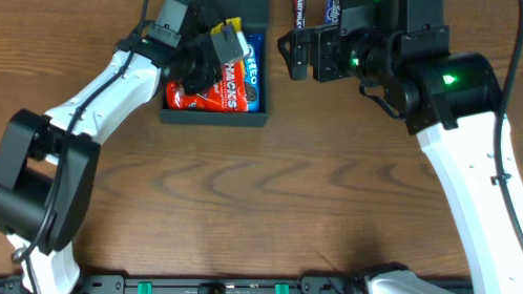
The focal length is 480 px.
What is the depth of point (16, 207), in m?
0.477
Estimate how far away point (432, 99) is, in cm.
42.4
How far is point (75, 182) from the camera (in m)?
0.459
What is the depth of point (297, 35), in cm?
58.4
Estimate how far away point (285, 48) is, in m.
0.653
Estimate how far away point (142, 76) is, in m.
0.591
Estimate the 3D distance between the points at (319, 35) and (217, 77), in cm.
24.1
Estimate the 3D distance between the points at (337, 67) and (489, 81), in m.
0.189
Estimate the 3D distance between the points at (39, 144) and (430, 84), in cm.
38.5
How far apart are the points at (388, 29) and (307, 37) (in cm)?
11.5
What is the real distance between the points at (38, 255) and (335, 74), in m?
0.410
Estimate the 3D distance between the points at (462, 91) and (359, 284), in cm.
38.6
